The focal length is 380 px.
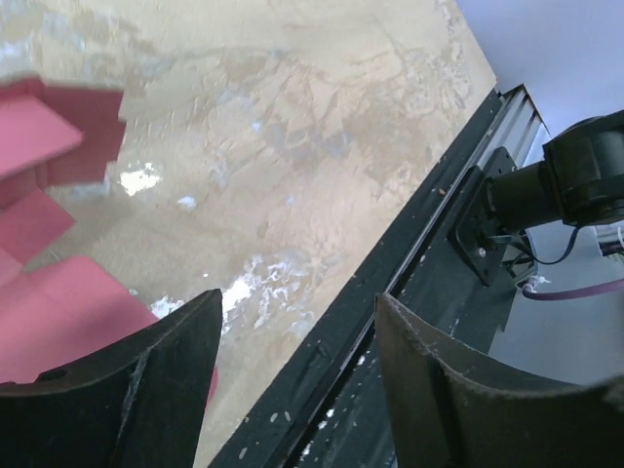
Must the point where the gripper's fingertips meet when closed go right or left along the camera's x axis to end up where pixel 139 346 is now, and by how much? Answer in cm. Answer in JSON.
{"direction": "left", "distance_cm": 3.4}

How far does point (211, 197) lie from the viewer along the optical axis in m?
0.22

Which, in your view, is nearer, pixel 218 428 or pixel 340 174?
pixel 218 428

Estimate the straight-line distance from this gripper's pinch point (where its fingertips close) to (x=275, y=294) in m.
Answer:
0.09

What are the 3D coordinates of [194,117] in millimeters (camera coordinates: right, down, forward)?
(-74, -72, 227)

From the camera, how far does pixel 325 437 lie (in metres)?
0.23

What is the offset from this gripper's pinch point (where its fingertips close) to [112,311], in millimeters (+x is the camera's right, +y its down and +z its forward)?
(-87, 10, 26)

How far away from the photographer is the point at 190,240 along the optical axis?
20.7 centimetres

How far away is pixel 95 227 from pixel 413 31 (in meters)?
0.40

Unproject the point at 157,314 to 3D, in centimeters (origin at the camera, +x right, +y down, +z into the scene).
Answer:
(-8.0, 3.8, 18.8)

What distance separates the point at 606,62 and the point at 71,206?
2.181ft

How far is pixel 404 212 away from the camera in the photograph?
0.34 m

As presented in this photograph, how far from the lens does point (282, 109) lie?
0.27 meters

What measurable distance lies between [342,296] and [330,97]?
161 millimetres

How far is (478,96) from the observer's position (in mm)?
498

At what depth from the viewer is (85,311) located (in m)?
0.17

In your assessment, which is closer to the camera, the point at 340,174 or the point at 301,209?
the point at 301,209

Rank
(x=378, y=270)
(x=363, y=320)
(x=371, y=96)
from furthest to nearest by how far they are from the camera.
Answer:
(x=371, y=96) → (x=378, y=270) → (x=363, y=320)

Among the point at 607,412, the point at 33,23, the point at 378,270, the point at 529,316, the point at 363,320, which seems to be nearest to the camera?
the point at 607,412

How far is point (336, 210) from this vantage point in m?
0.28

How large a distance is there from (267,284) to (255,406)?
0.07 m

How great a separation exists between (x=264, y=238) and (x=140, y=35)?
138 mm

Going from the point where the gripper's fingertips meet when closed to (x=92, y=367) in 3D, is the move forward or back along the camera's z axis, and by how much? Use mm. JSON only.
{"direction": "back", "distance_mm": 73}

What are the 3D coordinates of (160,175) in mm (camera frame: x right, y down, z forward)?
(-86, -33, 205)

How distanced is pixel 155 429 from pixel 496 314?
35.8 centimetres

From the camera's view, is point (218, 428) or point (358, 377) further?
point (358, 377)

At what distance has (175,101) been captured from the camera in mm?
222
